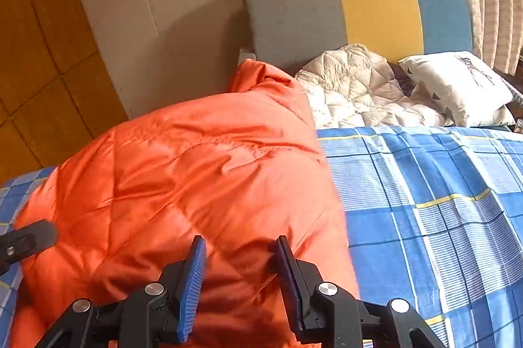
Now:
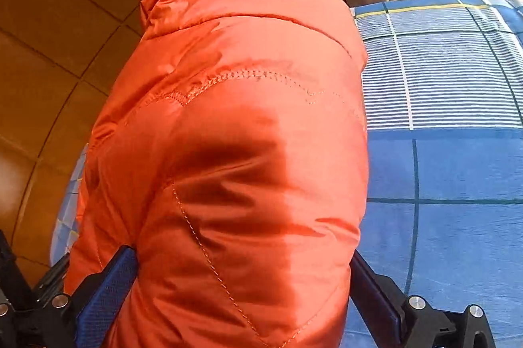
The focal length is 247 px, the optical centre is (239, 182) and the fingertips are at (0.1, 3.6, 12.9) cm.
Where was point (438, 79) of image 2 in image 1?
[338, 185]
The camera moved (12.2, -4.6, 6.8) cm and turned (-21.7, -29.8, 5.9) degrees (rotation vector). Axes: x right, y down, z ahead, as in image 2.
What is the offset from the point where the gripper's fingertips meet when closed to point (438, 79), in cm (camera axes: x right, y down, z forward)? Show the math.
Same point in image 1: (338, 185)
Lens distortion: too large to triangulate
Depth ≈ 12.1 cm
Right of the camera ≈ 14.2 cm
Down from the camera ≈ -7.4 cm
From the fingertips = (right, down, depth) - fingertips = (14.2, -7.4, 12.1) - (0.1, 3.6, 12.9) = (14.1, -11.0, -0.8) cm
Would the fingertips close on that exact spot? no
